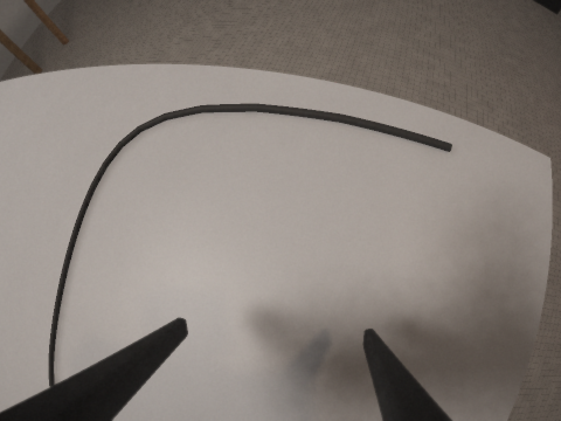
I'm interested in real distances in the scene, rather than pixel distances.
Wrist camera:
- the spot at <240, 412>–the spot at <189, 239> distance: 10.9 cm
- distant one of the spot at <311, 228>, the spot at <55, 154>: the spot at <55, 154>
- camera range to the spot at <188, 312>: 15.0 cm
